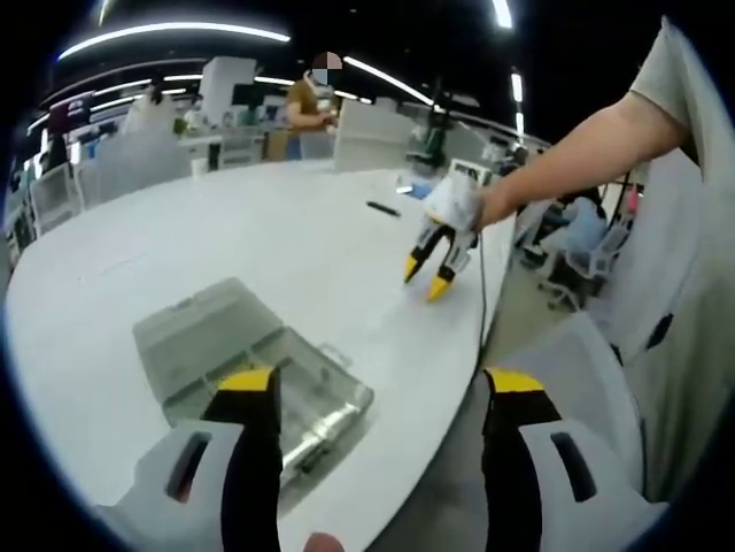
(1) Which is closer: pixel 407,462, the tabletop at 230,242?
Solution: pixel 407,462
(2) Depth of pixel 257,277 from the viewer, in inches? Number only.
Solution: 14.0
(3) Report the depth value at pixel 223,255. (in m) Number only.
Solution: 0.382
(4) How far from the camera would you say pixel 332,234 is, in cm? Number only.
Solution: 53.5
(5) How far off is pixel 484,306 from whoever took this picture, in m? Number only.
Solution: 0.410
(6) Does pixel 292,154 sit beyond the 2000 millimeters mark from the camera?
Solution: no
